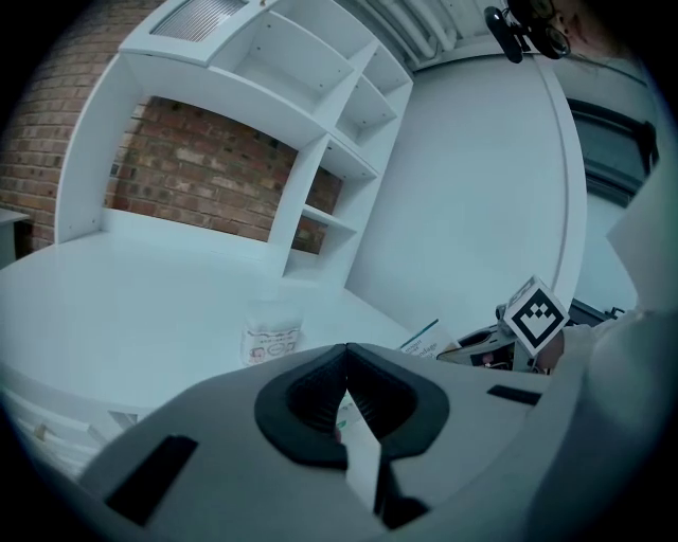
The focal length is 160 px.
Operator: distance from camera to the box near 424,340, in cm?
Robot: 23.4 centimeters.
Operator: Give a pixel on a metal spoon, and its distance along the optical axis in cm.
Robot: There isn't a metal spoon in this view.
